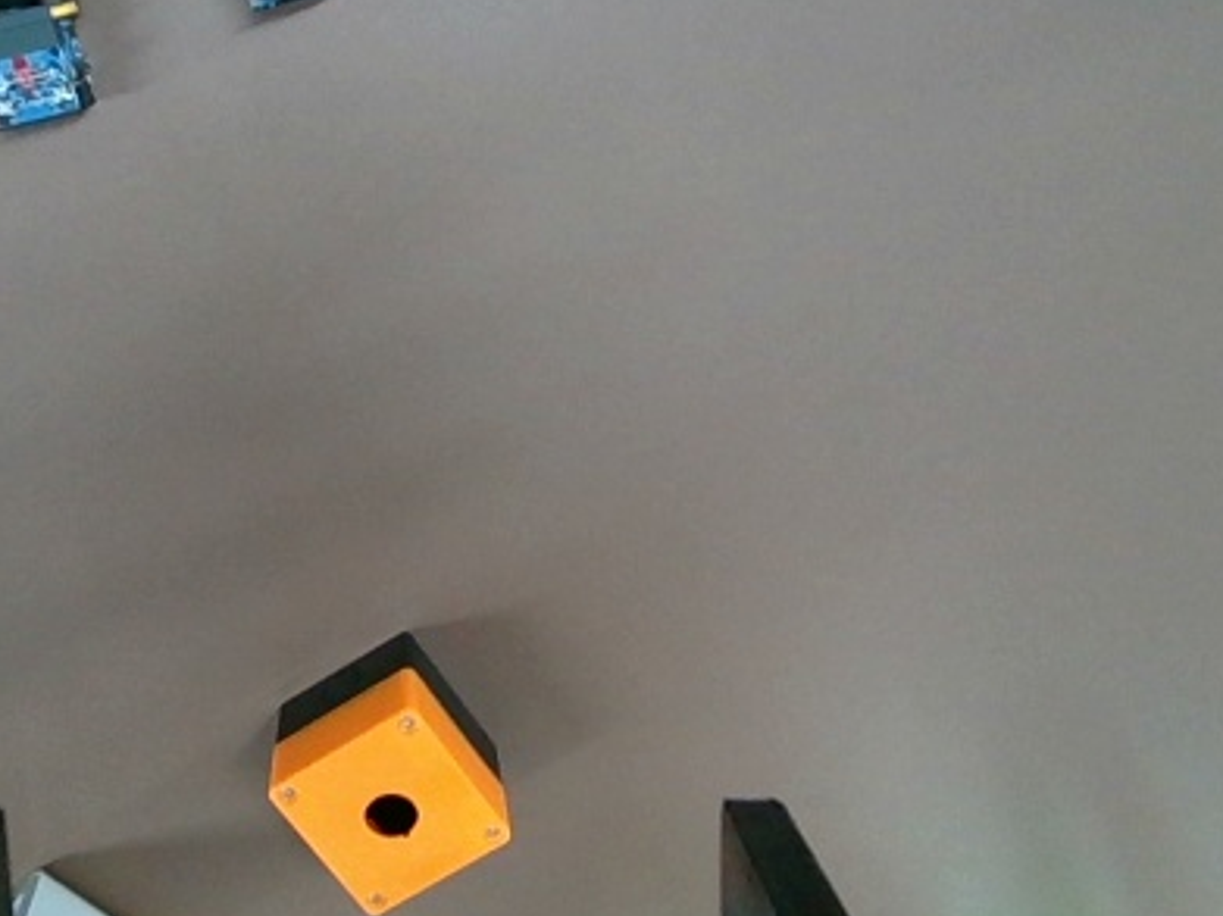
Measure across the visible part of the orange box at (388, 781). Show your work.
Physical size ≈ 9.7 cm
Edges: (326, 678), (445, 876)
Apparent size = √((445 − 326)² + (876 − 678)²) = 231 px
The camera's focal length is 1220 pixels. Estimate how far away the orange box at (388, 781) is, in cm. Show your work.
Depth = focal length × physical size / apparent size = 1220 × 9.7 / 231 = 51.2 cm
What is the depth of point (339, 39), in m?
0.461
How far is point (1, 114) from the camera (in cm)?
43.6
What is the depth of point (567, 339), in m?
0.503
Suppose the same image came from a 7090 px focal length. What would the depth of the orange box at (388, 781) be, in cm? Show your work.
Depth = focal length × physical size / apparent size = 7090 × 9.7 / 231 = 297.7 cm
